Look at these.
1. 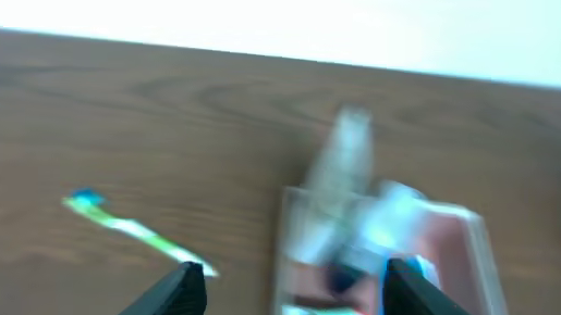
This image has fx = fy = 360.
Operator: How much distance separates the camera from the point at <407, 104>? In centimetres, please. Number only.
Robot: 55.9
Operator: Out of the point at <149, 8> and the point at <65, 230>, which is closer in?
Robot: point at <65, 230>
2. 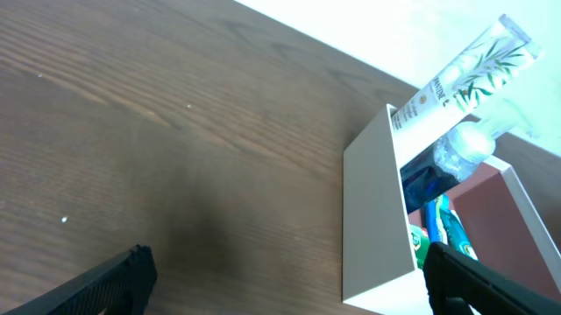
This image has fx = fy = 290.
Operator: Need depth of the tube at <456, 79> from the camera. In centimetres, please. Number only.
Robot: 24.4
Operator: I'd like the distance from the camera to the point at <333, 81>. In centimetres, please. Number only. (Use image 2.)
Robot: 48.8
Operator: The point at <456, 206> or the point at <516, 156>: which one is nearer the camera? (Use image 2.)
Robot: point at <456, 206>
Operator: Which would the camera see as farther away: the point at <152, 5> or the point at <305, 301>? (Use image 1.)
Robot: point at <152, 5>
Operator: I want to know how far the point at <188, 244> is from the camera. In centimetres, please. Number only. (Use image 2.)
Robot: 23.0
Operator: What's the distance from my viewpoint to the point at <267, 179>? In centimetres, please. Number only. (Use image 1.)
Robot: 45.6
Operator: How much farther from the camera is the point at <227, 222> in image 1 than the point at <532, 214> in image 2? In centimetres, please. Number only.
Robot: 11.4
